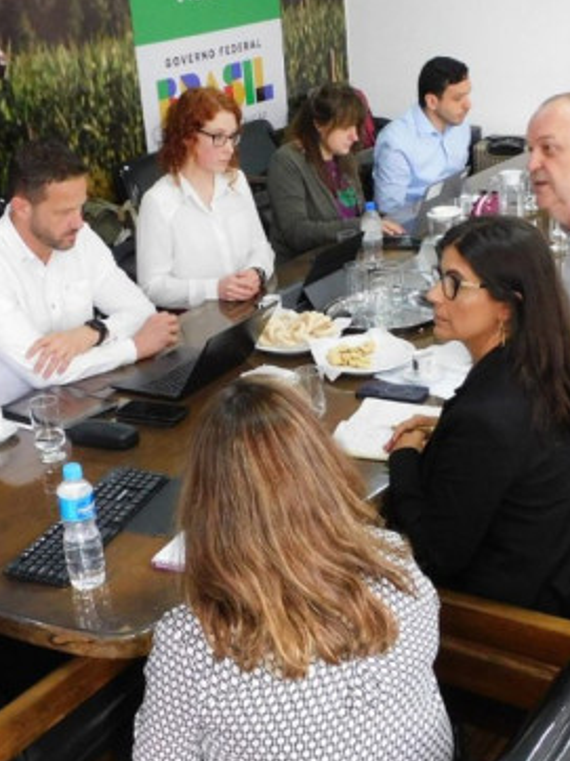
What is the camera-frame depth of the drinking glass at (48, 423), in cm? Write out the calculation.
Edge pixels: (41, 391), (54, 464)
Physical size parallel to the image plane: about 16.4 cm
Size in the image = sqrt((54 - 41)^2 + (464 - 391)^2) = 74 px
Focal length: about 1150 px
Depth = focal length * physical size / size in the image = 1150 * 16.4 / 74 = 254.9 cm
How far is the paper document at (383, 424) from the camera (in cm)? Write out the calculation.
Edge pixels: (357, 458), (427, 404)
Physical size parallel to the image plane: about 19.3 cm
Size in the image = sqrt((427 - 357)^2 + (458 - 404)^2) = 88 px
Depth = focal length * physical size / size in the image = 1150 * 19.3 / 88 = 252.2 cm
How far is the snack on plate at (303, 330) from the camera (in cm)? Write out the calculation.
Edge pixels: (263, 326), (335, 334)
Physical size parallel to the image plane: about 19.2 cm
Size in the image = sqrt((335 - 263)^2 + (334 - 326)^2) = 72 px
Depth = focal length * physical size / size in the image = 1150 * 19.2 / 72 = 306.7 cm
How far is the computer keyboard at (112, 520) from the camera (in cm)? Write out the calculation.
Edge pixels: (28, 584), (145, 470)
Physical size parallel to the image plane: about 31.0 cm
Size in the image = sqrt((145 - 28)^2 + (584 - 470)^2) = 163 px
Depth = focal length * physical size / size in the image = 1150 * 31.0 / 163 = 218.7 cm
